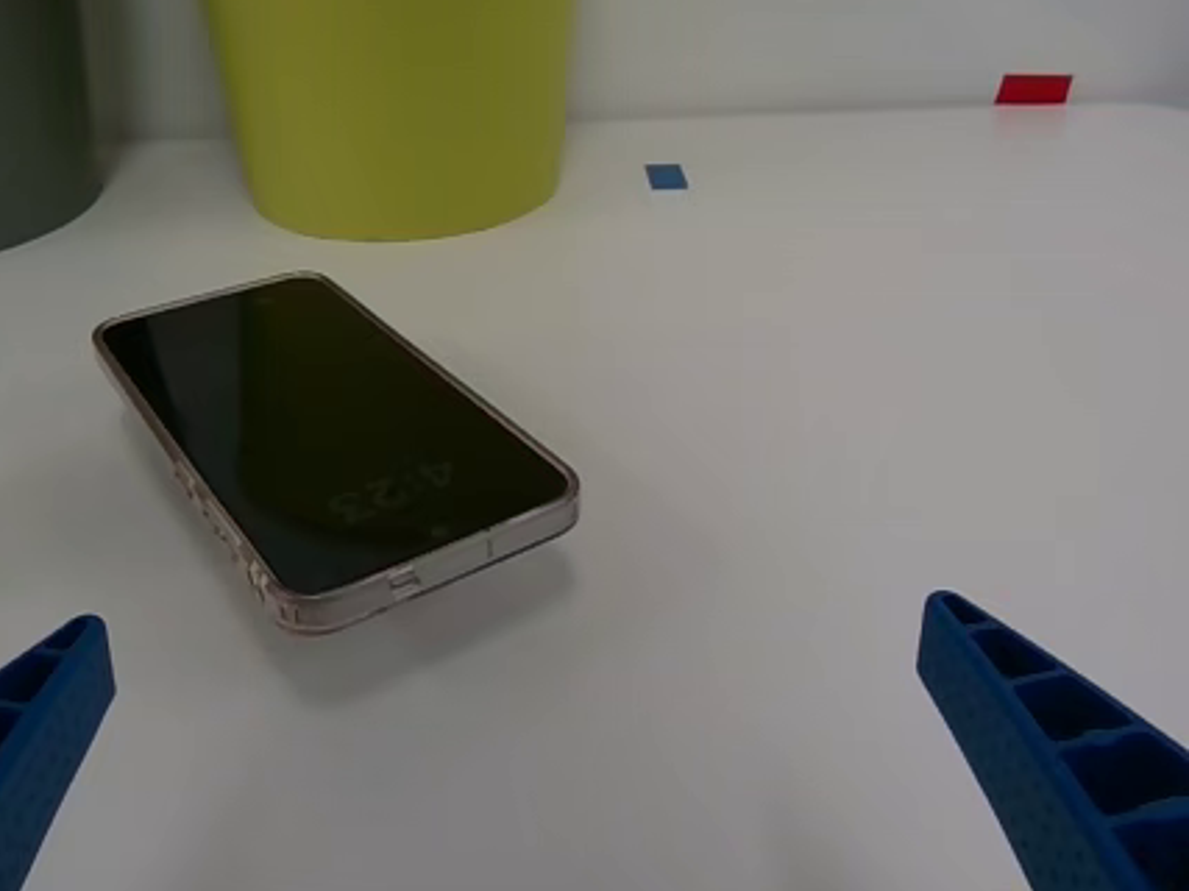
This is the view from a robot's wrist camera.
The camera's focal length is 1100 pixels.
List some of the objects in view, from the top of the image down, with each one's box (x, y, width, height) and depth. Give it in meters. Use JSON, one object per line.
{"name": "red tape piece", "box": [994, 72, 78, 34], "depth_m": 0.666}
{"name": "blue tape piece", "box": [646, 164, 42, 28], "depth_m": 0.570}
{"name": "black smartphone", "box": [95, 273, 484, 359], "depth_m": 0.269}

